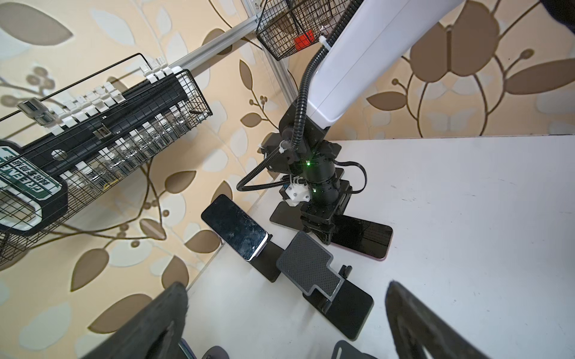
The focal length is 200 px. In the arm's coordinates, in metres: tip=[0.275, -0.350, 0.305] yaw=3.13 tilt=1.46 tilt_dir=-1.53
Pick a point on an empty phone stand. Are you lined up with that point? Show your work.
Empty phone stand: at (314, 270)
Spot straight below the gripper: below the image
Error right in the image: about -0.041 m
Error up in the image: about 0.132 m
Image right, in the arm's axes = (cos(yaw), sin(yaw)) = (cos(3.13), sin(3.13)) = (-1.000, 0.012)
Image up, in the arm's axes = (-sin(yaw), cos(yaw)) = (-0.012, -1.000)
Move = error right * image right + error up * image up = -0.041 * (-1.000, 0.012) + 0.132 * (-0.012, -1.000) = (0.039, -0.132) m
Target = tip + move = (0.275, -0.350) + (0.039, -0.132) = (0.314, -0.482) m
Distance to move = sqrt(0.039^2 + (-0.132)^2) = 0.138 m
Lined up (within 0.02 m)? 0.138 >= 0.02, so no
